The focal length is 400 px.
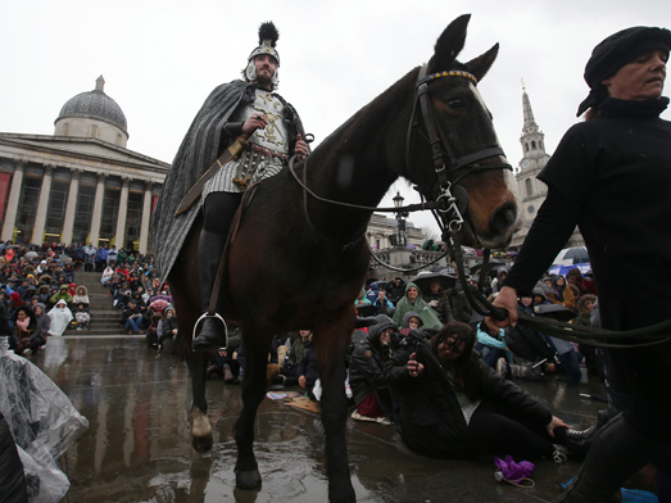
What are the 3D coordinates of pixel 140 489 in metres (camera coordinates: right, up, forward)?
(-1.26, -1.53, 2.59)

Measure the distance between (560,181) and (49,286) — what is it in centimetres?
1882

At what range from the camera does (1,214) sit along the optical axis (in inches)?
1644

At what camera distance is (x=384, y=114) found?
2.36m

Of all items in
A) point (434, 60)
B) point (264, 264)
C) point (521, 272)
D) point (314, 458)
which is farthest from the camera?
point (314, 458)

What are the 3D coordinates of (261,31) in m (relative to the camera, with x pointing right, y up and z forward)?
(-0.70, 2.08, 3.79)

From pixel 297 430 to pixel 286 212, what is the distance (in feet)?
8.37

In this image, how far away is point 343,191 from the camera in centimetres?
245

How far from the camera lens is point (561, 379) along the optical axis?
6907 mm

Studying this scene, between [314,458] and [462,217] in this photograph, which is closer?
[462,217]

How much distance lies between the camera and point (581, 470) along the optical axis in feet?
6.90

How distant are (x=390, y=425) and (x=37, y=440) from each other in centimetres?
341

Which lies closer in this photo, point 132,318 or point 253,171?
point 253,171

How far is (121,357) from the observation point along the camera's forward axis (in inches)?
357

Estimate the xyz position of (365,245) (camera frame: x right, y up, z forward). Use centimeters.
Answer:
(20, 4, 280)

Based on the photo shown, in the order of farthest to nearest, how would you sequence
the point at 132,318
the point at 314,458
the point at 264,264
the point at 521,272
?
the point at 132,318 > the point at 314,458 > the point at 264,264 > the point at 521,272

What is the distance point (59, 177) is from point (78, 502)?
177ft

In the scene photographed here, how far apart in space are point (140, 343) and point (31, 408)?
35.8ft

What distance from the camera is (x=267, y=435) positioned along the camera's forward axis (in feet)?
12.9

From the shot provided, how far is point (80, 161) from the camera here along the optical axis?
4647 centimetres

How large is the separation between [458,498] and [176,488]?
1.83 metres

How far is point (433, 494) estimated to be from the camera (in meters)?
2.61

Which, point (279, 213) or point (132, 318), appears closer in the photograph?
point (279, 213)
